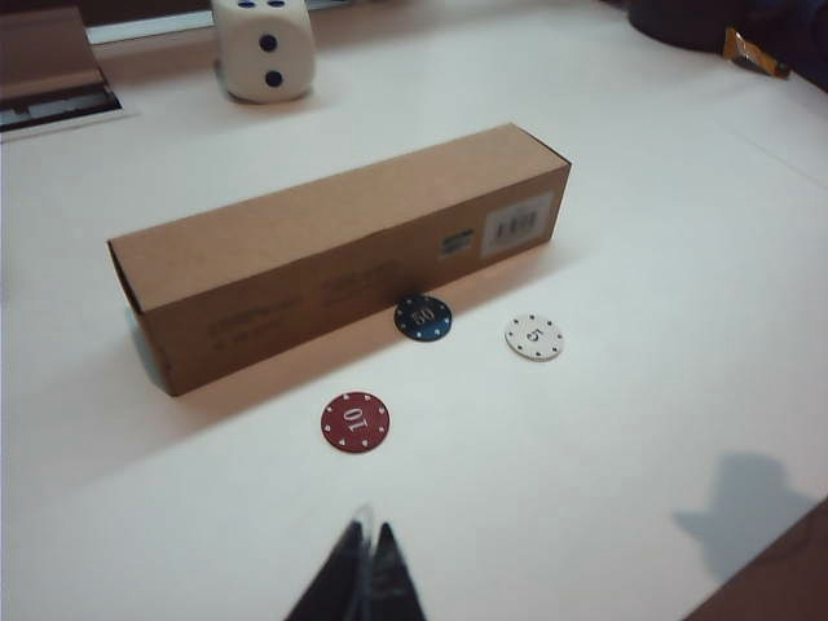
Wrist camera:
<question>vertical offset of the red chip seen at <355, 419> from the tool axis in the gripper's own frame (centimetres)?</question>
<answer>Down by 13.5 cm</answer>
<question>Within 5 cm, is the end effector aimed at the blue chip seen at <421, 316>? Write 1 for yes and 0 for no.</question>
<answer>0</answer>
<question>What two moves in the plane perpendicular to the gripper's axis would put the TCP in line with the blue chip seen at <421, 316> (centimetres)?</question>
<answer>Right by 0.4 cm / down by 11.2 cm</answer>
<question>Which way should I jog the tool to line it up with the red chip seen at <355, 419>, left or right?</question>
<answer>Left</answer>
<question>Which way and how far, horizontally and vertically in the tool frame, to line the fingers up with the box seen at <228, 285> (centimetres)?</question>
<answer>Left by 9.6 cm / down by 5.7 cm</answer>
